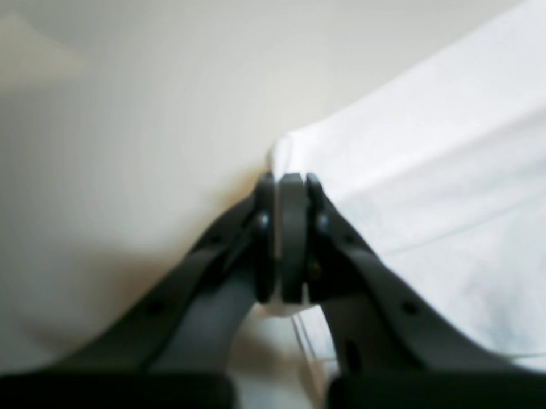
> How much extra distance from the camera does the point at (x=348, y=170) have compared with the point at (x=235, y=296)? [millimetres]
70
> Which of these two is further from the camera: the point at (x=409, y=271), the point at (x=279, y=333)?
point at (x=279, y=333)
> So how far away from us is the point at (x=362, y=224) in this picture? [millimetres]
158
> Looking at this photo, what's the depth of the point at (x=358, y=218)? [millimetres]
159
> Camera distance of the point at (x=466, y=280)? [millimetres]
141
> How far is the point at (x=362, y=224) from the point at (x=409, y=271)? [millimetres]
32
